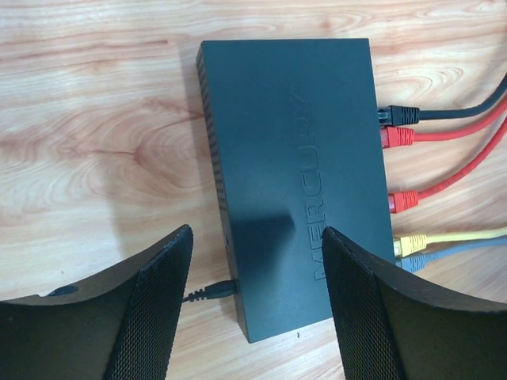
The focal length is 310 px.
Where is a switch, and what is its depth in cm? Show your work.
Location: (297, 158)
Endpoints: (282, 40), (313, 323)
Size in the image = sqrt((313 - 282)**2 + (323 - 40)**2) = 285 px
True size ~ 15.7 cm
Distance from the camera = focal length * true size / size in the image = 310 * 15.7 / 285 = 17.1 cm
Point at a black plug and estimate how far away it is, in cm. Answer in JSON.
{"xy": [398, 116], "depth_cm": 19.6}
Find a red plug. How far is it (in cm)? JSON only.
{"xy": [396, 137], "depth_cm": 19.8}
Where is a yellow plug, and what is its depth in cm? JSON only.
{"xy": [412, 245], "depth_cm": 20.4}
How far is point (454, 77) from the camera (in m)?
0.23
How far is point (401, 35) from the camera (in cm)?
21.6
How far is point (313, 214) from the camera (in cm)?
17.2
